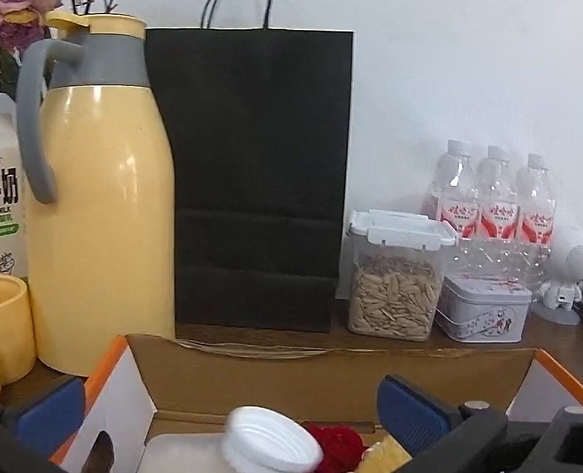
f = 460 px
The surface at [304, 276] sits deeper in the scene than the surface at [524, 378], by 16 cm.
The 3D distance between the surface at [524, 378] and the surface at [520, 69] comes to 44 cm.
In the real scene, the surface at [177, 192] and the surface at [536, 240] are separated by 47 cm, point to point.
